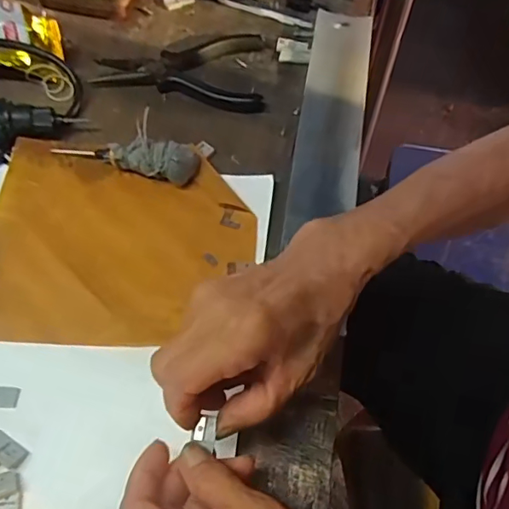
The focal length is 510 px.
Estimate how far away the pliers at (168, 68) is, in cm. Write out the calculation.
Edges: (90, 85), (258, 93)
Actual span across the view ≈ 14.9 cm
Span in the image = √((258 − 90)² + (93 − 85)²) = 168 px
Depth = focal length × actual span / span in the image = 510 × 14.9 / 168 = 45.2 cm
